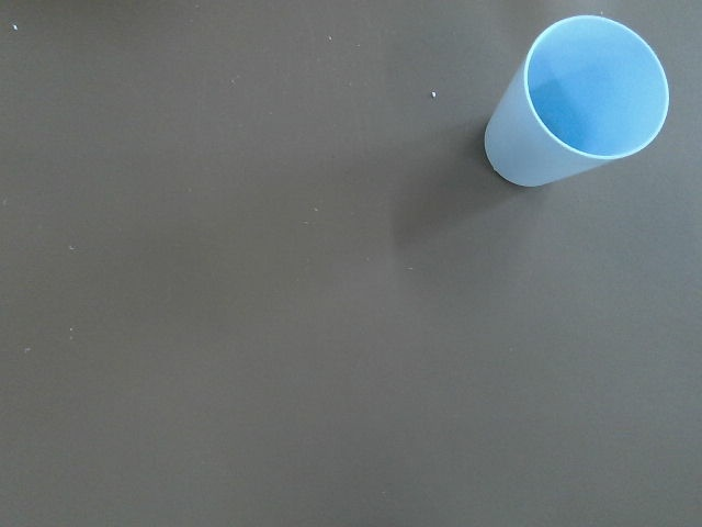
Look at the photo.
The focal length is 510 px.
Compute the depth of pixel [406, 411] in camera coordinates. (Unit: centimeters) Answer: 30.3
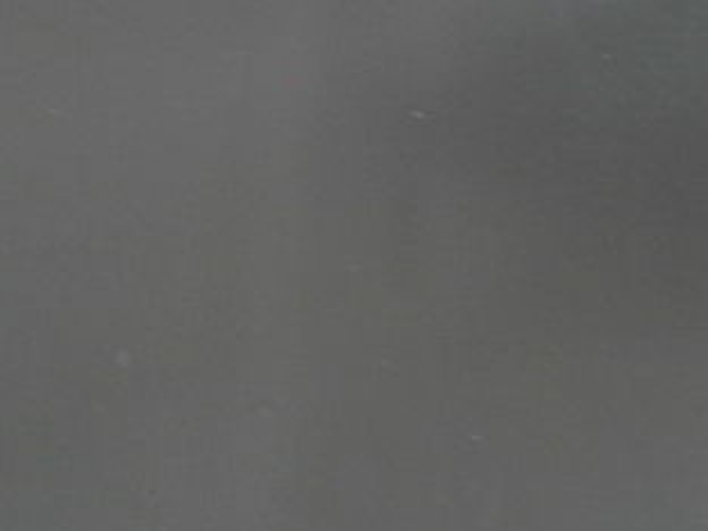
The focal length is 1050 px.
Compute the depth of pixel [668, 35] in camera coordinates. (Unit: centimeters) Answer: 29.9
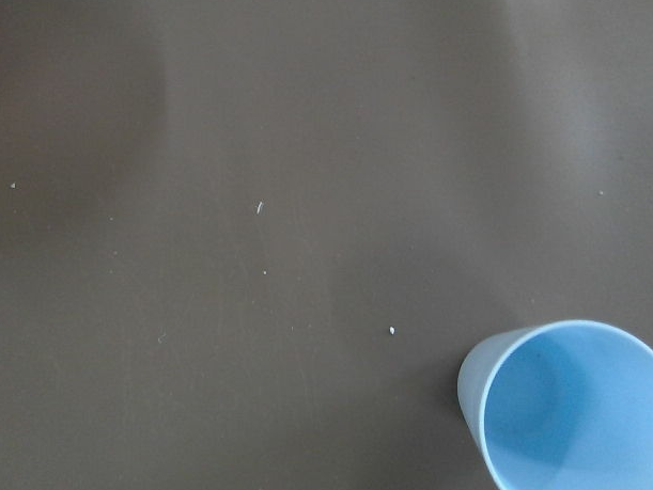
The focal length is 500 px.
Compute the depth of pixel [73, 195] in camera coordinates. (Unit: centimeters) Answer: 30.0
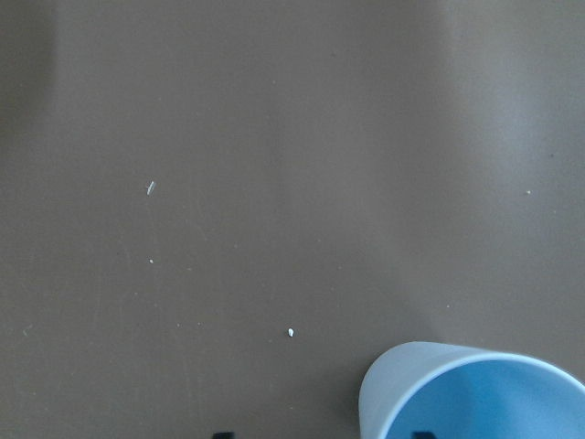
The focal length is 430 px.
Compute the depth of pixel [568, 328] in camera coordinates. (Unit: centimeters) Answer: 20.9
